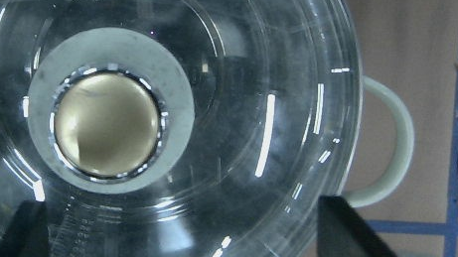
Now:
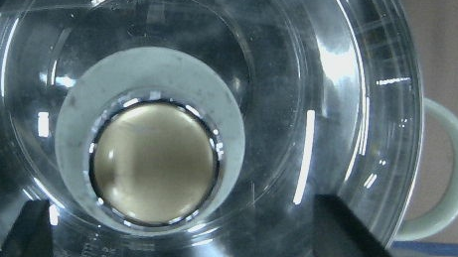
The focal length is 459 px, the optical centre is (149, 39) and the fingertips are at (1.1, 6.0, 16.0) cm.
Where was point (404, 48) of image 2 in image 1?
[350, 40]
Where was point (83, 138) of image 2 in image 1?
[49, 105]
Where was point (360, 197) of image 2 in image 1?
[313, 171]
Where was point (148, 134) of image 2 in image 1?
[101, 99]
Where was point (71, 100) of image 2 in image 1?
[40, 74]
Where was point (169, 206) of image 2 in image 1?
[121, 161]
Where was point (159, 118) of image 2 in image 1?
[111, 86]
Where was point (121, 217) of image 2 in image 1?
[80, 172]
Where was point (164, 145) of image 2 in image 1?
[115, 109]
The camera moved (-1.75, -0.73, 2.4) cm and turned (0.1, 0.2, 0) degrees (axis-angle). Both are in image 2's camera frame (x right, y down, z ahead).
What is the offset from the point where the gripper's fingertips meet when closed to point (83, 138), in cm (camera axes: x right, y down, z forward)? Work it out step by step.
In image 1: (49, 105)
Lens distortion: small
With the camera's turn undone = (49, 105) rotated by (-0.1, -0.2, 0) degrees = (47, 106)
Parallax in x = 47 - 83 = -36 px
Pixels from centre = 47 - 149 = -102 px
Depth = (focal length * move right - pixels from centre * move ahead) / parallax = (459 * (-1.75) - (-102) * 2.4) / (-36) = (-803.25 - (-244.8)) / (-36) = -558.45 / (-36) = 15.5 cm
Right of the camera = (x - centre x) * depth / focal length = (83 - 149) * 15.5 / 459 = -2.2 cm
Down from the camera = (y - centre y) * depth / focal length = (138 - 39) * 15.5 / 459 = 3.3 cm
From the fingertips = (right, down, depth) - fingertips = (-2.2, 3.3, 15.5) - (1.1, 6.0, 16.0) = (-3.3, -2.7, -0.5) cm
Is that point where the fingertips would close? no
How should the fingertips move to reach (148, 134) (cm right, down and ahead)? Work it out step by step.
In image 1: (101, 99)
Lens distortion: small
With the camera's turn undone = (101, 99) rotated by (-0.1, -0.2, 0) degrees = (99, 100)
Parallax in x = 99 - 148 = -49 px
Pixels from centre = 99 - 149 = -50 px
Depth = (focal length * move right - pixels from centre * move ahead) / parallax = (459 * (-1.75) - (-50) * 2.4) / (-49) = (-803.25 - (-120)) / (-49) = -683.25 / (-49) = 13.9 cm
Right of the camera = (x - centre x) * depth / focal length = (148 - 149) * 13.9 / 459 = 0.0 cm
Down from the camera = (y - centre y) * depth / focal length = (134 - 39) * 13.9 / 459 = 2.9 cm
From the fingertips = (right, down, depth) - fingertips = (0.0, 2.9, 13.9) - (1.1, 6.0, 16.0) = (-1.1, -3.1, -2.1) cm
Is that point where the fingertips would close? no
